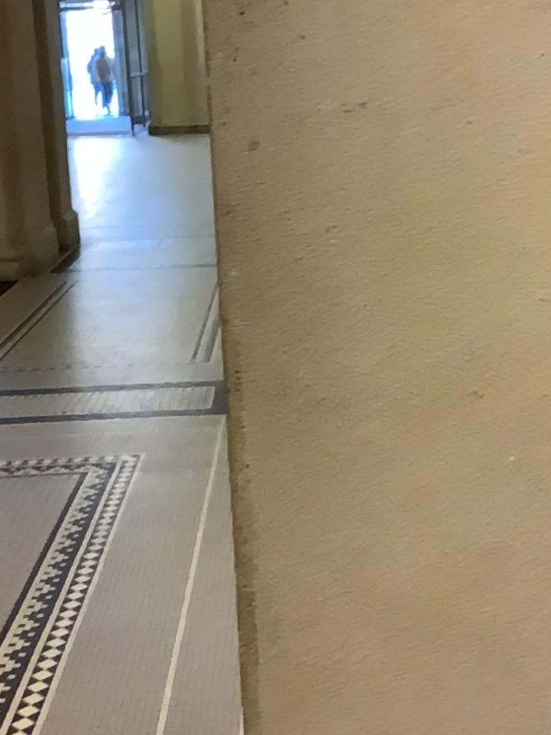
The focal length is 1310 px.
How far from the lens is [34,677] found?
3490mm

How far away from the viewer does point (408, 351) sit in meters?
1.53

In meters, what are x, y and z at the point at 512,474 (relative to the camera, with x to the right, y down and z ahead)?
(0.28, 0.13, 1.57)

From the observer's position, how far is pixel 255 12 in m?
1.44

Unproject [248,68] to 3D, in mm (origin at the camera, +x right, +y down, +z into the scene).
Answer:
(-30, -335, 1454)

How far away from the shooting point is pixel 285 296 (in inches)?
59.7

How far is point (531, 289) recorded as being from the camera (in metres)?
1.51

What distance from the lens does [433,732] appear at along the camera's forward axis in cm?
165

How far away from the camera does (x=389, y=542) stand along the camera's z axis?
1.59m

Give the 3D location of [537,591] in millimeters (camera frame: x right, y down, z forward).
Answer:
(318, 270, 1602)

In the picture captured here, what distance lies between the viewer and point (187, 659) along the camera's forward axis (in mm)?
3550

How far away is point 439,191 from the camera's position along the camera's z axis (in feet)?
4.87
